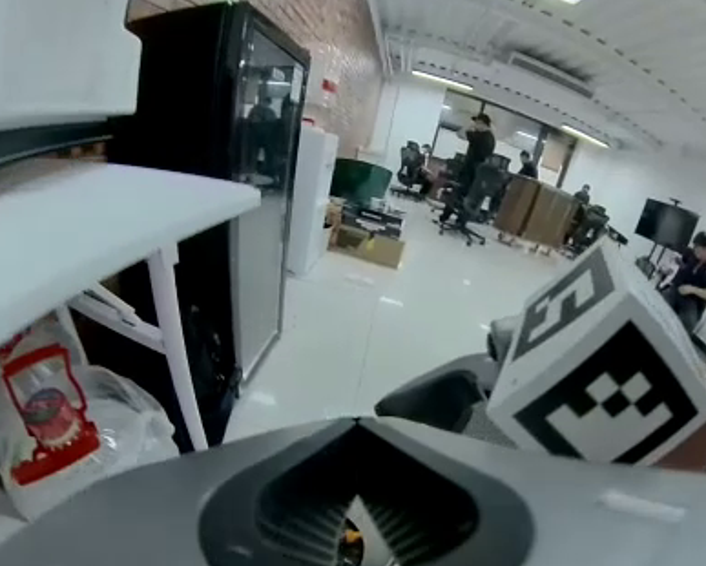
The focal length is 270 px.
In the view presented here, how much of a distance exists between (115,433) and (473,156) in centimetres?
354.6

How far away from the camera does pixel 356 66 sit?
2.61 m

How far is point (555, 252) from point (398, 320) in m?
3.99

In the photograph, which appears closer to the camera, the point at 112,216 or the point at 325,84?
the point at 112,216

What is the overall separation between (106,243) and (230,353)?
65.8 cm

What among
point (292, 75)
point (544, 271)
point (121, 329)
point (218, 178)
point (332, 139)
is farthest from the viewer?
point (544, 271)

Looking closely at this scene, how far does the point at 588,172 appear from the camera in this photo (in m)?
3.83

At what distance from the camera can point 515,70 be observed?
115.48 inches

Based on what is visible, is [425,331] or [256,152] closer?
[256,152]

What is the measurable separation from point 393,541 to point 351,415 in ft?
2.96

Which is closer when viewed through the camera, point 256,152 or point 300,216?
point 256,152

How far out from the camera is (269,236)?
780mm

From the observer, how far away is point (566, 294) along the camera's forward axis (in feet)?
0.32

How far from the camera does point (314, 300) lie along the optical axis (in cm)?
146.2

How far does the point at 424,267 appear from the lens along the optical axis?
2.22 meters

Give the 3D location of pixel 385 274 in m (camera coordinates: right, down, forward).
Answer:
(0.234, -0.059, 1.949)

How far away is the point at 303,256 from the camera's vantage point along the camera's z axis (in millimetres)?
1561

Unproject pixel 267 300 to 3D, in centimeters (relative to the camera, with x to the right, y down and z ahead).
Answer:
(-28.8, 5.8, 90.1)

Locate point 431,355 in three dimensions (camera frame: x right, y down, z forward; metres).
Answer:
(0.381, 0.350, 1.290)

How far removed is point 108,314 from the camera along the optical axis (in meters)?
0.37

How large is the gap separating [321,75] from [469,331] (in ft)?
5.30

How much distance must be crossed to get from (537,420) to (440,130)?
504.9 cm

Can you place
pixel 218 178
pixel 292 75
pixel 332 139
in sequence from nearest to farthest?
pixel 218 178
pixel 292 75
pixel 332 139
